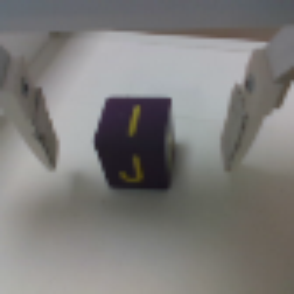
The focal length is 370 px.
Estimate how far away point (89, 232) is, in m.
0.170
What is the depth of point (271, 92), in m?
0.148
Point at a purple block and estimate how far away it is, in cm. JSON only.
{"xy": [141, 138], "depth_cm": 15.6}
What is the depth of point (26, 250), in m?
0.167
